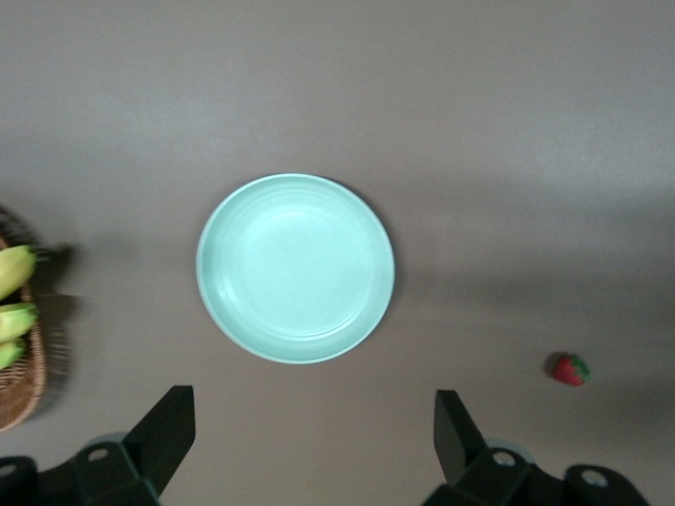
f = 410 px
The extra depth of the surface at (401, 451) over the surface at (142, 101) is 7.8 centimeters.
The surface at (58, 303) is at a depth of 45.9 centimeters.
In this image, the depth of the surface at (403, 114) is roughly 39.4 centimeters.
The real-world distance between the surface at (521, 141) and the surface at (157, 97) is approximately 36.0 centimeters.
